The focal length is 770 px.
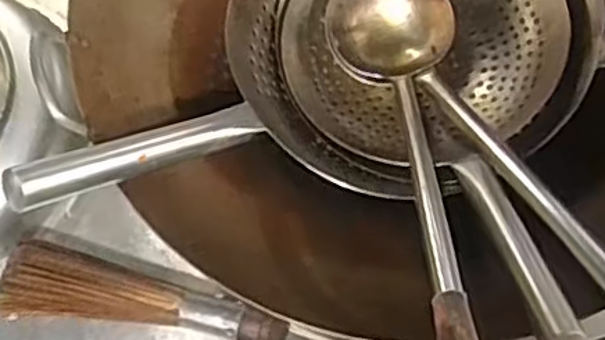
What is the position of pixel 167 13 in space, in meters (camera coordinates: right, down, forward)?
(-0.132, -0.154, 0.762)

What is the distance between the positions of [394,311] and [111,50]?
33.7 centimetres

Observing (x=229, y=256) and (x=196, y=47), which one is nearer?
(x=229, y=256)

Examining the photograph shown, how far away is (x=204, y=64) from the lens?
2.526ft

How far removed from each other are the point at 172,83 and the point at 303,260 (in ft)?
0.716

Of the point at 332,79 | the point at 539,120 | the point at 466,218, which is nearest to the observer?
the point at 466,218

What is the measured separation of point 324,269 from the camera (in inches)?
25.85

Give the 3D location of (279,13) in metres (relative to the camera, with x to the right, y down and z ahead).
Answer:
(-0.023, -0.161, 0.790)

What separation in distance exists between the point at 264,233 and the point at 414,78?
0.238m

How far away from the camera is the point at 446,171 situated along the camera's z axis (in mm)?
700

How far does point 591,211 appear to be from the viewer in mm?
790

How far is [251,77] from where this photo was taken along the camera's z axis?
74.1cm

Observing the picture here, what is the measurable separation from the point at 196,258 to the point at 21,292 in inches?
10.56

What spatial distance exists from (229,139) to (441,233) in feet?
0.625

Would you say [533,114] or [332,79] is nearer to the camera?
[533,114]

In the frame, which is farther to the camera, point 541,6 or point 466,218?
point 541,6

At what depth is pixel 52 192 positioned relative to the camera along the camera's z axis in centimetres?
54.1

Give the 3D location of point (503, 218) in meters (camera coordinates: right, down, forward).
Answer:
(0.162, 0.039, 0.617)

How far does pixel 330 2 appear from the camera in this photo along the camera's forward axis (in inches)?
31.85

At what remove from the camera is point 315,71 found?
31.61 inches

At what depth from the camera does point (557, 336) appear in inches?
20.16

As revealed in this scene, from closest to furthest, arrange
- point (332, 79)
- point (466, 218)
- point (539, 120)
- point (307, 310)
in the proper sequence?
point (307, 310) < point (466, 218) < point (539, 120) < point (332, 79)

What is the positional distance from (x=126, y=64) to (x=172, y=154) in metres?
0.147
